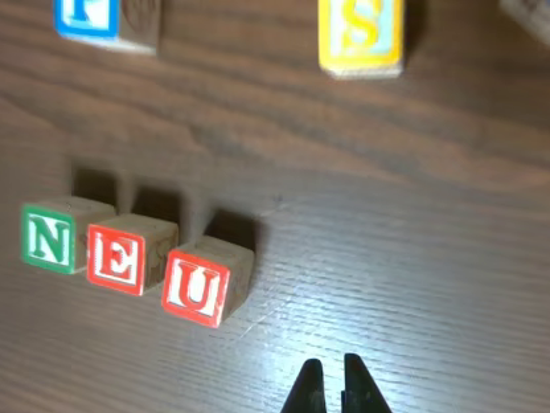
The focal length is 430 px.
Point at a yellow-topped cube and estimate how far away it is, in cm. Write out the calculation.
Position in the image: (361, 24)
Endpoints: (319, 39), (402, 39)
Apparent size = 402 - 319 = 83 px
Physical size ≈ 3.0 cm
Depth = focal length * physical size / apparent size = 430 * 3.0 / 83 = 15.5 cm
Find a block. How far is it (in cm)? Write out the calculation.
Position in the image: (56, 219)
Endpoints: (56, 272), (71, 198)
Apparent size = sqrt((71 - 56)^2 + (272 - 198)^2) = 76 px
Physical size ≈ 3.8 cm
Depth = focal length * physical size / apparent size = 430 * 3.8 / 76 = 21.5 cm
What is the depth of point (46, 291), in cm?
25.0
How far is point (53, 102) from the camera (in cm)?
22.2
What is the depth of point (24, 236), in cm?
20.7
